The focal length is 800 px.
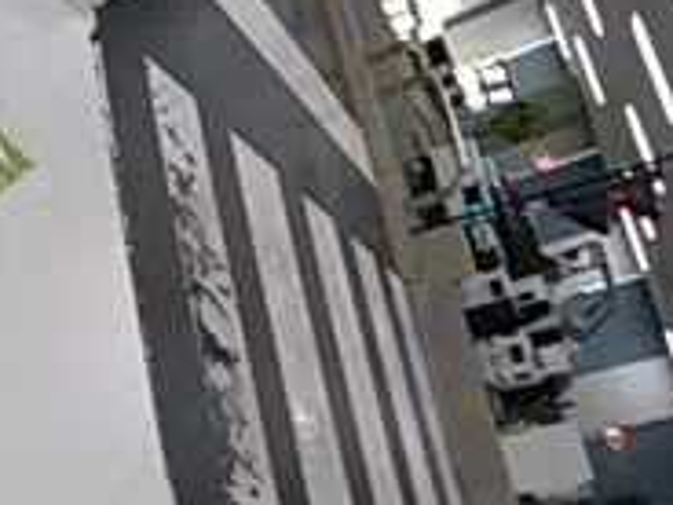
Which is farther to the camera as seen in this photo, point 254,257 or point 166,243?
point 254,257

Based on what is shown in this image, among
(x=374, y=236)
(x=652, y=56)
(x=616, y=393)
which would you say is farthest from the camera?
(x=616, y=393)

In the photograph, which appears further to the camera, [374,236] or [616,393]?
[616,393]

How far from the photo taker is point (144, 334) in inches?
86.31

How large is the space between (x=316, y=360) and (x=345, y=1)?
4651 mm

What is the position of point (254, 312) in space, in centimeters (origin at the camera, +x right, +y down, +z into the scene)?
(-33.0, 23.7, 309.6)

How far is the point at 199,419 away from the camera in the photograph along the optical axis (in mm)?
2361

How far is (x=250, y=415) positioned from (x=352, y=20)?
5.379m

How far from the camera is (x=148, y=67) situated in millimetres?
2861

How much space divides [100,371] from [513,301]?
29.524 feet

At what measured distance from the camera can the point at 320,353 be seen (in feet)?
12.487

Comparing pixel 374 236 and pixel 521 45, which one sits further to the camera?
pixel 521 45

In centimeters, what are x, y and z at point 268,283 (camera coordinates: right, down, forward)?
(-29.6, 13.3, 336.8)

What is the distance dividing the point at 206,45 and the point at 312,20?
3.032m

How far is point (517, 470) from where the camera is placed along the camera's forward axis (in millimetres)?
8330

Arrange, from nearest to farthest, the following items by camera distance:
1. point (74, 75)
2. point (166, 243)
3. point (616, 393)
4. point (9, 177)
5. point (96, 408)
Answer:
point (9, 177), point (96, 408), point (74, 75), point (166, 243), point (616, 393)

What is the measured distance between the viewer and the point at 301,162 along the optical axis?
181.66 inches

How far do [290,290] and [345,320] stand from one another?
87.5 cm

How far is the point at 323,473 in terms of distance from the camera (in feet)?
10.812

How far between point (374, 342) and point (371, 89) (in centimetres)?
301.6

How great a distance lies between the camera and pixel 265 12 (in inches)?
194.58

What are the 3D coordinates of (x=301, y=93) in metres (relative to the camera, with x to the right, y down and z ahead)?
(-0.246, -1.017, 5.206)

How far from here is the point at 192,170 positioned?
2.945 m
